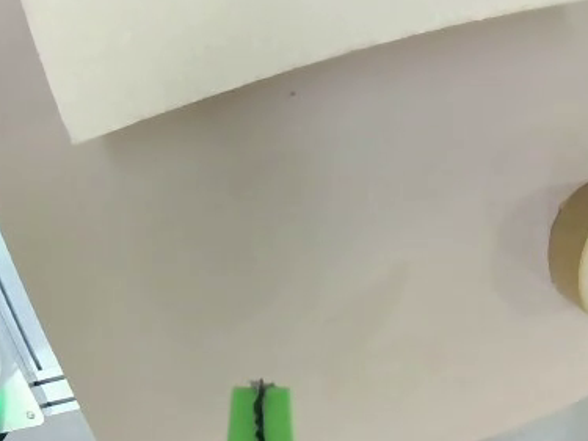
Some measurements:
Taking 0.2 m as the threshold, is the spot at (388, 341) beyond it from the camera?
Yes
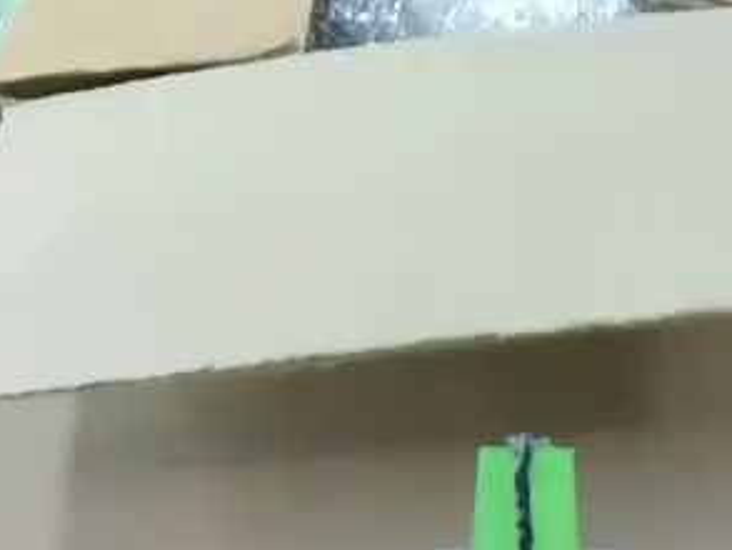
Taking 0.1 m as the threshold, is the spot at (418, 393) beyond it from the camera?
Yes
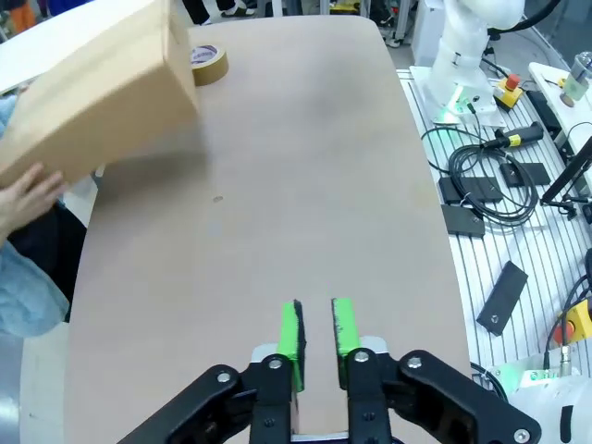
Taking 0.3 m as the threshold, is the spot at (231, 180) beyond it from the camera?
Yes
